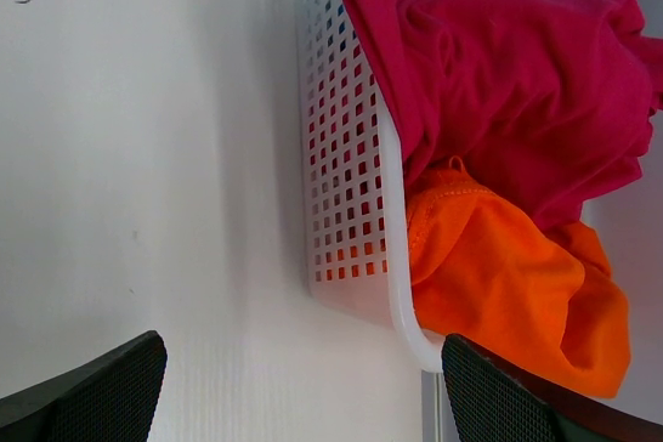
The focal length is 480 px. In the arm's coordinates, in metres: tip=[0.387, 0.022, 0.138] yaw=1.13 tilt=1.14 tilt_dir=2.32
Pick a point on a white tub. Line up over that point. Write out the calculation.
White tub: at (344, 177)
Where the gripper would land: (152, 343)
Offset right in the image ~ 0.079 m
Offset up in the image ~ 0.089 m
Image right, in the arm's axes = (cos(yaw), sin(yaw)) = (cos(1.13), sin(1.13)) = (0.427, 0.904)
Image up, in the arm's axes = (-sin(yaw), cos(yaw)) = (-0.904, 0.427)
Move = offset right * image right + offset up * image up = 0.079 * (0.427, 0.904) + 0.089 * (-0.904, 0.427) = (-0.047, 0.109) m
Goal = tip + move = (0.387, 0.022) + (-0.047, 0.109) = (0.340, 0.131) m
Distance to move = sqrt((-0.047)**2 + 0.109**2) = 0.119 m
Lined up already (within 0.02 m)? 0.119 >= 0.02, so no
